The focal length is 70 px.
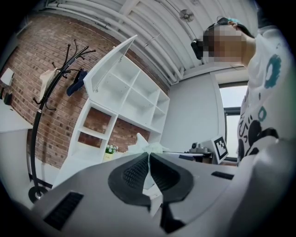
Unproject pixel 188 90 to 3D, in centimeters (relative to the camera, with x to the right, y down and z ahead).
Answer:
(89.5, -61.8, 135.9)

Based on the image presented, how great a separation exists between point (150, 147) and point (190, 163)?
0.246 feet

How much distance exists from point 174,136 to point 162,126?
1.205ft

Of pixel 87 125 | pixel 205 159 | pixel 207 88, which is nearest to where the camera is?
pixel 205 159

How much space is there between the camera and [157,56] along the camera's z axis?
3.427ft

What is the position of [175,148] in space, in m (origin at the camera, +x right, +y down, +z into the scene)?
(0.481, 0.531, 1.116)

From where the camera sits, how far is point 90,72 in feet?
0.79

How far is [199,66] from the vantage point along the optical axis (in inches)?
46.07

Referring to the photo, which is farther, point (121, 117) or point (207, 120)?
point (207, 120)

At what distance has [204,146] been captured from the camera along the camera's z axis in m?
0.16

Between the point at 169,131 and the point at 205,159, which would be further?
the point at 169,131

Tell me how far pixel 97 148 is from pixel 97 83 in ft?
2.24

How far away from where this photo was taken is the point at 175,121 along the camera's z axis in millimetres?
1331

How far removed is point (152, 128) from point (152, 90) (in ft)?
2.08

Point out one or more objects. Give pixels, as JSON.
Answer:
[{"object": "pack", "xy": [143, 146]}]

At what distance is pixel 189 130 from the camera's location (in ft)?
3.49

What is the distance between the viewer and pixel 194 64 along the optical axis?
3.982ft

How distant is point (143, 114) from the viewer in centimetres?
104.4
